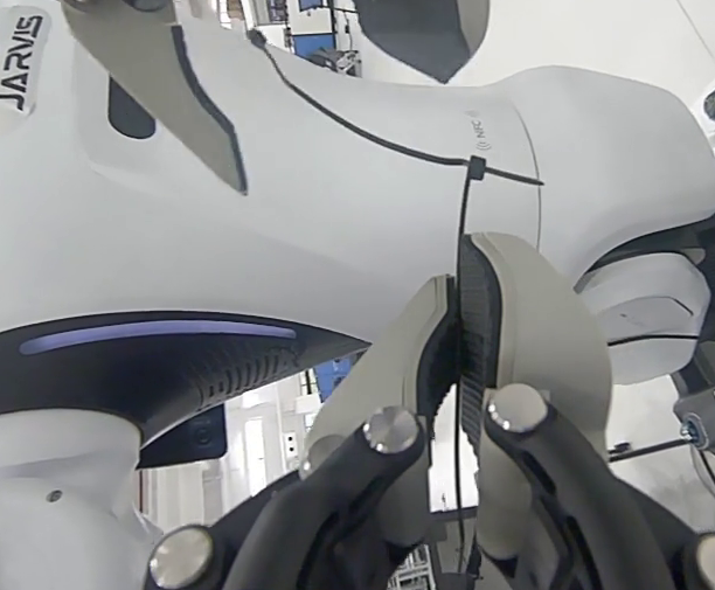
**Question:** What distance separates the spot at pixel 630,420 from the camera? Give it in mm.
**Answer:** 1635mm

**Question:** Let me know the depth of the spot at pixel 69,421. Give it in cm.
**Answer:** 30.5cm

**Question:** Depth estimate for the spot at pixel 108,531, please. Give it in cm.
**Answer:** 27.7cm

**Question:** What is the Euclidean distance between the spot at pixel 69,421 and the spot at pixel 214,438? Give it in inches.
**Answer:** 9.2in

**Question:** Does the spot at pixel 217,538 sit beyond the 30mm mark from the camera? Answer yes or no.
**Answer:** Yes

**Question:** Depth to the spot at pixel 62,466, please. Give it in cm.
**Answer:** 29.5cm

